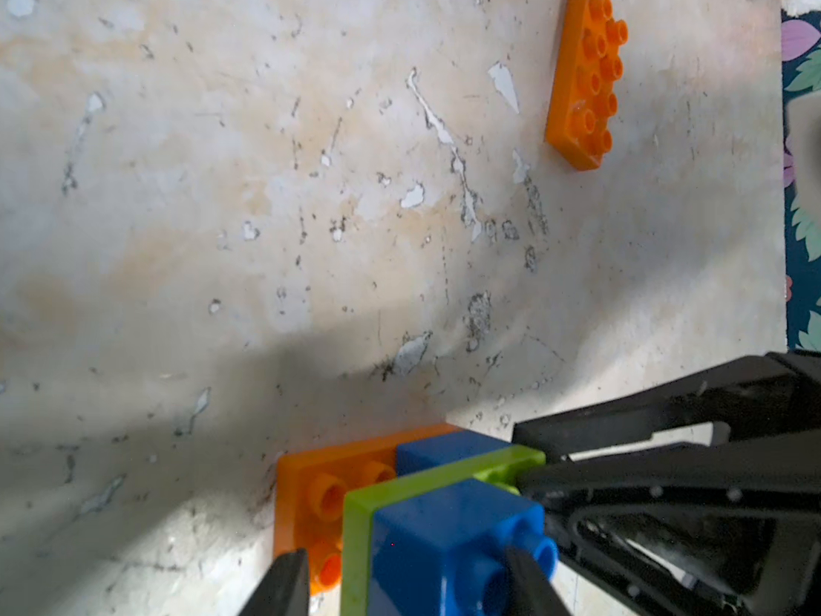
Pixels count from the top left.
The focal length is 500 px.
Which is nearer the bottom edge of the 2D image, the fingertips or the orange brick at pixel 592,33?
the fingertips

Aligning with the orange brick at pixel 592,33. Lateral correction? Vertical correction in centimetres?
right: 7.1 and up: 8.6

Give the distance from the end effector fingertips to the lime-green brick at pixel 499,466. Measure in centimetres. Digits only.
3.6

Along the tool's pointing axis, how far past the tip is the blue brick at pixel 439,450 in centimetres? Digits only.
3.4

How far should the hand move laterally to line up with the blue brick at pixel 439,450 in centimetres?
right: 0.8

